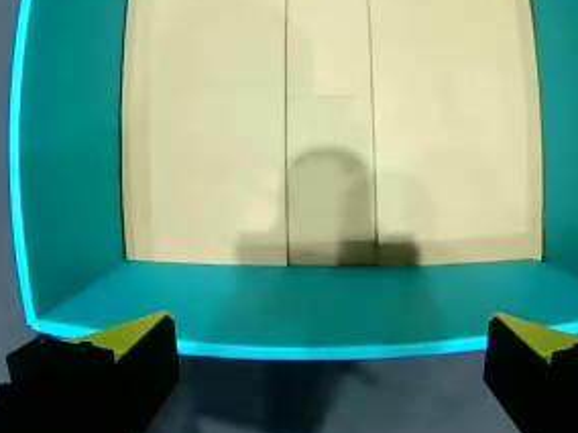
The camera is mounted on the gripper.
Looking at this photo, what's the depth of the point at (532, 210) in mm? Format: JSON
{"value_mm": 315}
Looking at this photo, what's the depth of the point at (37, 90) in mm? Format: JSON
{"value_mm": 228}
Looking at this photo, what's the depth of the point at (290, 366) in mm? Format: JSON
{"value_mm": 359}
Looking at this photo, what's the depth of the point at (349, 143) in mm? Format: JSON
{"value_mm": 324}
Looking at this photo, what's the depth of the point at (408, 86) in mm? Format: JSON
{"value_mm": 313}
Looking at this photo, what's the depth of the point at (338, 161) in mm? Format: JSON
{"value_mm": 327}
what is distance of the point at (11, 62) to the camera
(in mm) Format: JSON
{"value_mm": 352}
